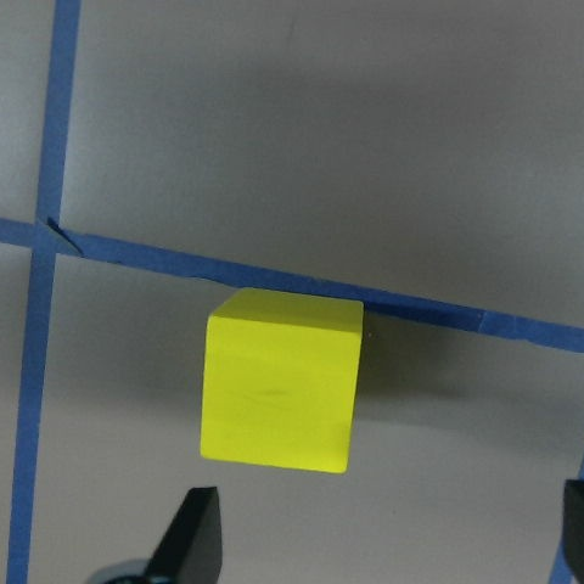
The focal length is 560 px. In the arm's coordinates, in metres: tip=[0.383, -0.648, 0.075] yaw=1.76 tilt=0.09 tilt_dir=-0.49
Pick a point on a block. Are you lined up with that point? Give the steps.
Block: at (281, 394)
Going straight down, the gripper lands at: (384, 401)
Error right in the picture ≈ -0.034 m
Error up in the picture ≈ 0.020 m
Picture right, in the arm's axes = (cos(yaw), sin(yaw)) = (cos(1.76), sin(1.76)) = (-0.188, 0.982)
Picture up, in the arm's axes = (-sin(yaw), cos(yaw)) = (-0.982, -0.188)
Move = error right × picture right + error up × picture up = -0.034 × (-0.188, 0.982) + 0.020 × (-0.982, -0.188) = (-0.013, -0.037) m
Goal = tip + move = (0.383, -0.648) + (-0.013, -0.037) = (0.370, -0.685) m
Distance to move = √((-0.013)² + (-0.037)²) = 0.039 m
Lined up (within 0.02 m)? 0.039 ≥ 0.02, so no
